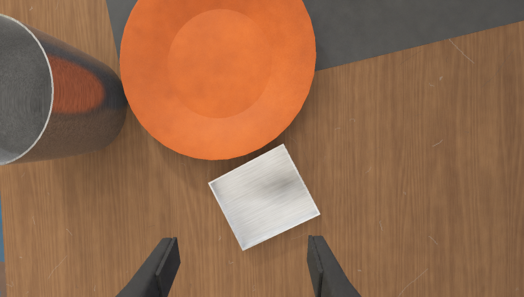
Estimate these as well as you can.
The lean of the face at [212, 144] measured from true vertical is 65°.
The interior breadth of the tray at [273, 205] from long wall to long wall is 7.5 cm.
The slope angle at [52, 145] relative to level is 89°.
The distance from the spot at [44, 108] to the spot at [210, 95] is 20.3 cm.
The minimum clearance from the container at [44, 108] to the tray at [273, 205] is 11.7 cm.
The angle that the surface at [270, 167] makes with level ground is 0°.
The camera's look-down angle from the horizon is 82°.
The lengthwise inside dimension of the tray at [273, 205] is 8.5 cm.
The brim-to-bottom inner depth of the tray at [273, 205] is 0.8 cm.
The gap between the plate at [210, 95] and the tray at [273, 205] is 1.4 cm.
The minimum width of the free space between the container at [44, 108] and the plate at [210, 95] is 1.1 cm.
